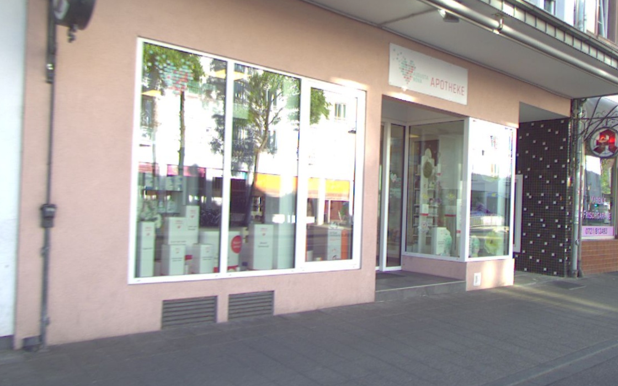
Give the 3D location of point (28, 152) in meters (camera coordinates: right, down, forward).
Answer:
(-2.31, -0.32, 4.42)

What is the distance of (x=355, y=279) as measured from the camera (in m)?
7.00

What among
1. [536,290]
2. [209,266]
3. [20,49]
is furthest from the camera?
[536,290]

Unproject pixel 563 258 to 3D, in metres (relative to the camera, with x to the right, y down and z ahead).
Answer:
(5.17, 1.30, 11.39)

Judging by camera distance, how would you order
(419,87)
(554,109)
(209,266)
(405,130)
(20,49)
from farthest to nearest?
1. (554,109)
2. (405,130)
3. (419,87)
4. (209,266)
5. (20,49)

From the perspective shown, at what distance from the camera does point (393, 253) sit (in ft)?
32.6

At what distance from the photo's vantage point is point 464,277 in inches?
346

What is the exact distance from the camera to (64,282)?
4.62m

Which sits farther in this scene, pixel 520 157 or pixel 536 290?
pixel 520 157

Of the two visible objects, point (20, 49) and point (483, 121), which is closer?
point (20, 49)

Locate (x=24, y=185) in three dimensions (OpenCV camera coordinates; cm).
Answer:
(-234, -6, 441)

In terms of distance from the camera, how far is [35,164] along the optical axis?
447cm

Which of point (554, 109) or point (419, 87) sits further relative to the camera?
point (554, 109)

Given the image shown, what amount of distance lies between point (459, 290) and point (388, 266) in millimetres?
1403

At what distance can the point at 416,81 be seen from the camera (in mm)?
7835

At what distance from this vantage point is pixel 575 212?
1153cm

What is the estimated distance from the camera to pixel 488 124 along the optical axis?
1002cm

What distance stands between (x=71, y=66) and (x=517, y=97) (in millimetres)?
7713

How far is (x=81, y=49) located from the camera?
471 centimetres

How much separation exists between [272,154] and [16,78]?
2.87 meters

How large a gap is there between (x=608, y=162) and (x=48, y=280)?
13197mm

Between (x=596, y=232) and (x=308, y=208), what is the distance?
8326 mm

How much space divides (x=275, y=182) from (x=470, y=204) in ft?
15.5
